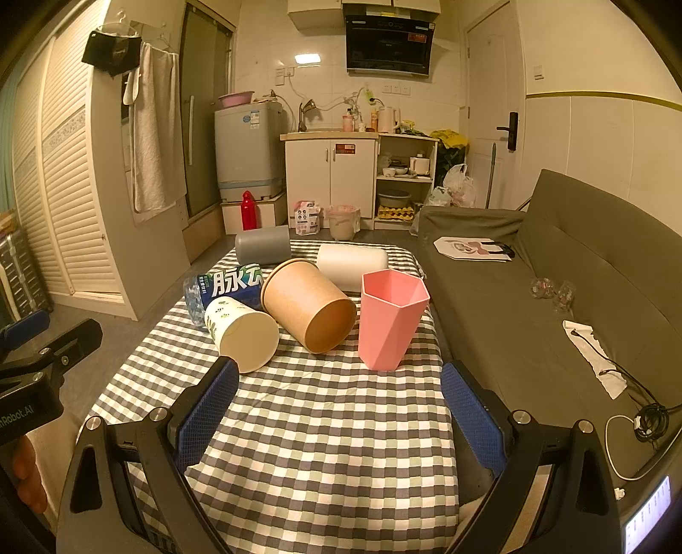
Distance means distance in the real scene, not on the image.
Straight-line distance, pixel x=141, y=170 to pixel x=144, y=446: one thousand four hundred eighty-three millimetres.
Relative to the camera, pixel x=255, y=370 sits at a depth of two hundred seventy-three millimetres.
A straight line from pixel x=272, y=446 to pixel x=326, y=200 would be two thousand twenty-eight millimetres long.
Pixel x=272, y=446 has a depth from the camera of one hundred ninety-five millimetres.
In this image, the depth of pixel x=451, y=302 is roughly seven hundred eighty-four millimetres.
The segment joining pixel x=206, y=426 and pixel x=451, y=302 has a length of eight hundred thirteen millimetres.
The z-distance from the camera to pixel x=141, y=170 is nine hundred sixty-three millimetres.
